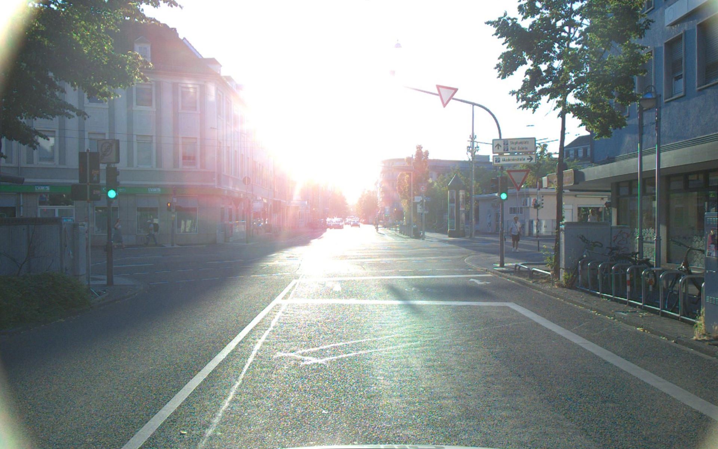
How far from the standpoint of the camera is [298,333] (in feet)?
27.1

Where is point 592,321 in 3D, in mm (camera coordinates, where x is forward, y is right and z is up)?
(9775, 3690, -1560)

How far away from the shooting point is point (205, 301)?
1207 cm

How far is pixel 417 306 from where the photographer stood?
1115cm

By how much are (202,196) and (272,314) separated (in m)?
33.7

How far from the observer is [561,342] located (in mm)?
7890

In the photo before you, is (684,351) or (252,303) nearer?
(684,351)

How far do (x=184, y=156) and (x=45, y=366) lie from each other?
36.7 m

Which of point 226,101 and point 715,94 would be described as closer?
point 715,94

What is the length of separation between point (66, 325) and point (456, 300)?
23.0 feet

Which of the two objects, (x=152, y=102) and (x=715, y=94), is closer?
(x=715, y=94)

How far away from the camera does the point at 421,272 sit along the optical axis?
1894 centimetres

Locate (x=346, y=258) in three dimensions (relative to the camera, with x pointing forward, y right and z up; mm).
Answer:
(25043, -776, -1491)

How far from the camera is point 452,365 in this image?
6.62 meters

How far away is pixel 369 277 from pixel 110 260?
1329cm

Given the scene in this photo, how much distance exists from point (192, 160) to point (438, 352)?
1479 inches

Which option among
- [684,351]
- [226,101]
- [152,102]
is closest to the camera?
[684,351]

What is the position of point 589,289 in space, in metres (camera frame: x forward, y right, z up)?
(13.40, 4.97, -1.45)

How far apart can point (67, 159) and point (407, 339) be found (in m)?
36.3

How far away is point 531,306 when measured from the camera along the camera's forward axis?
11.4 meters

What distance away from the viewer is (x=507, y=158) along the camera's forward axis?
69.9 feet

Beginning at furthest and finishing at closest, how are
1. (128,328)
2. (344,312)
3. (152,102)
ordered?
(152,102) → (344,312) → (128,328)

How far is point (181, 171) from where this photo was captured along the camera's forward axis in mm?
41475
